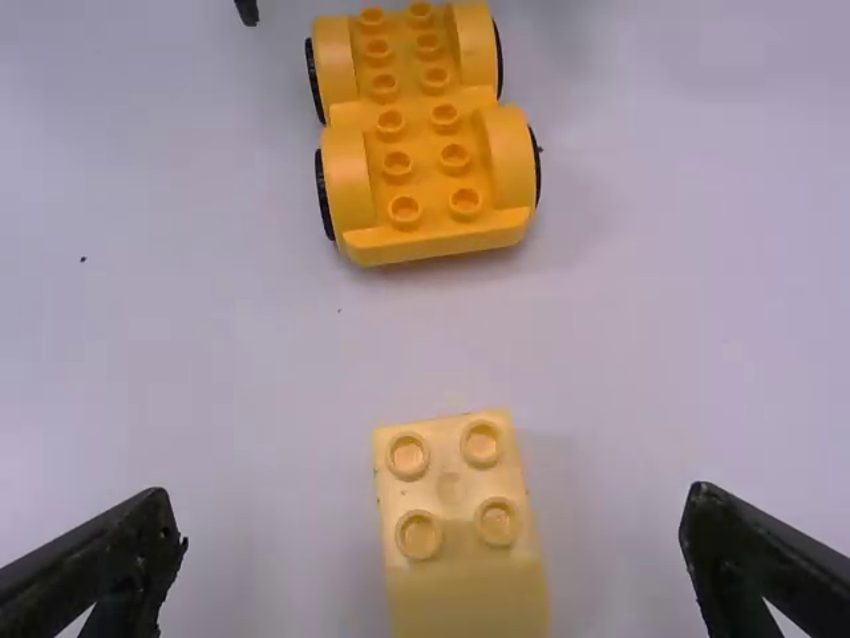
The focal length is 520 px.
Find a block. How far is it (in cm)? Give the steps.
Location: (458, 528)
Edge pixels: (382, 542), (535, 521)
Apparent size = sqrt((535 - 382)^2 + (542 - 521)^2) = 154 px
True size: about 3.1 cm
Depth = focal length * true size / apparent size = 520 * 3.1 / 154 = 10.5 cm
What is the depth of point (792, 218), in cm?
16.1
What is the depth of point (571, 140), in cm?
17.7
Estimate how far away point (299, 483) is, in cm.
13.0
